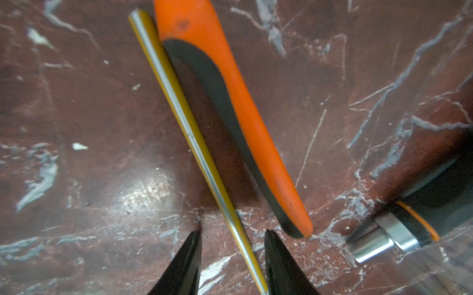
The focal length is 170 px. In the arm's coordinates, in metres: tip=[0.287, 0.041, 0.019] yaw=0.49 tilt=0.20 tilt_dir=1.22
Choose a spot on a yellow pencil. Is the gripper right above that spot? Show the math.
Yellow pencil: at (138, 17)
Where the gripper would land: (231, 228)
Offset right in the picture ≈ -0.035 m
Offset up in the picture ≈ 0.099 m
Picture right, in the arm's axes = (cos(yaw), sin(yaw)) = (cos(0.49), sin(0.49)) = (0.882, 0.471)
Picture up, in the arm's axes = (-sin(yaw), cos(yaw)) = (-0.471, 0.882)
Move = offset right * picture right + offset up * picture up = -0.035 * (0.882, 0.471) + 0.099 * (-0.471, 0.882) = (-0.077, 0.071) m
Target = tip + move = (0.287, 0.041) + (-0.077, 0.071) = (0.210, 0.112) m
Distance to move = sqrt((-0.077)^2 + 0.071^2) = 0.105 m
Lined up (within 0.02 m)? 0.105 >= 0.02, so no
